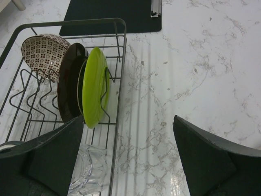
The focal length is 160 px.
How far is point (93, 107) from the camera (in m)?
0.25
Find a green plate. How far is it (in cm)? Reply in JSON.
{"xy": [94, 87], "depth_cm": 24.8}
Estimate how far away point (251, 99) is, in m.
0.33
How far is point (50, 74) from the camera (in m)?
0.35
